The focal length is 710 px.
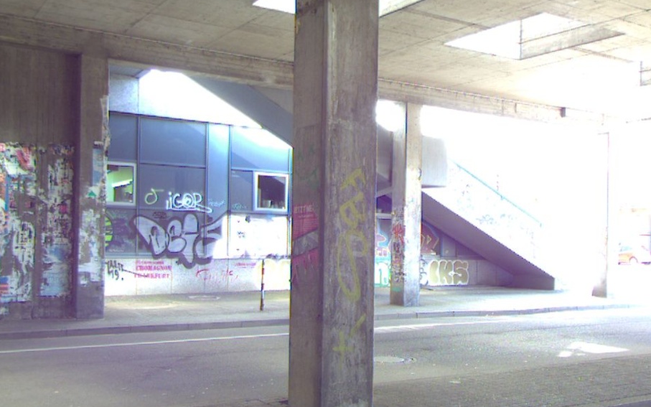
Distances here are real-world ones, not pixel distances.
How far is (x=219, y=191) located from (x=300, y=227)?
40.6 feet

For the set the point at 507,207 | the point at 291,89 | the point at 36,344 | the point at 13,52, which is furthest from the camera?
the point at 507,207

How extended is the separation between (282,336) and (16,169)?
26.6 ft

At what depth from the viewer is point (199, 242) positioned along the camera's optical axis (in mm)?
17235

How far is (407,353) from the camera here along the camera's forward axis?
29.2 ft

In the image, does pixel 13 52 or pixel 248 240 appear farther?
pixel 248 240

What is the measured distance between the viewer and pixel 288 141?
556cm

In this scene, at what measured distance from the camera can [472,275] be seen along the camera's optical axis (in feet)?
72.1

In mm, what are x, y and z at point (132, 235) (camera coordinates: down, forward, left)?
(729, 16369, 4478)

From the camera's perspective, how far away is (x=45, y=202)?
39.9 feet

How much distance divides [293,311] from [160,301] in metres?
9.56

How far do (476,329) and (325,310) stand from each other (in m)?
6.87

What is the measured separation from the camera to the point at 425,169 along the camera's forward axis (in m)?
17.1

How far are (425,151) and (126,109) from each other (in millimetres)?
7114

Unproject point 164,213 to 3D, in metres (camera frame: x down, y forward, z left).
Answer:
(0.24, 16.83, 3.83)

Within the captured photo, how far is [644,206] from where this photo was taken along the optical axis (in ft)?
178

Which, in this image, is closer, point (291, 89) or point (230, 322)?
point (291, 89)

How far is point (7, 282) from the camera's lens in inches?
461

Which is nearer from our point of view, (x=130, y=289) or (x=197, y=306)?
(x=197, y=306)

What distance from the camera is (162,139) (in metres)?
16.8

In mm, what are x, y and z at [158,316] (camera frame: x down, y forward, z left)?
(1912, 12388, 2943)

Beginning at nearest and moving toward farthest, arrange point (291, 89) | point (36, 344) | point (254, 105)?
point (291, 89), point (36, 344), point (254, 105)

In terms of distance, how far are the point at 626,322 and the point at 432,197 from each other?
23.4 ft
